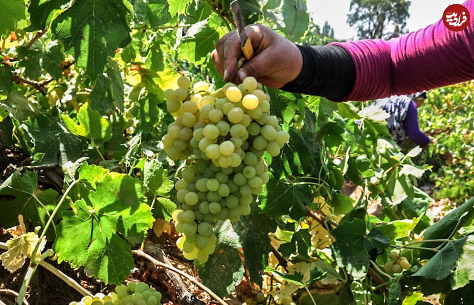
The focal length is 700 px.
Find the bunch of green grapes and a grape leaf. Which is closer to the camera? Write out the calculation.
Bunch of green grapes: pixel (218, 156), depth ≈ 86.7 cm
Grape leaf: pixel (104, 229), depth ≈ 103.2 cm
Depths: 86.7 < 103.2
Answer: bunch of green grapes
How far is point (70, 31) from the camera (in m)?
1.019
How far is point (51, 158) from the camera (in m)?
1.192
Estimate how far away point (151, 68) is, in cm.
145.8
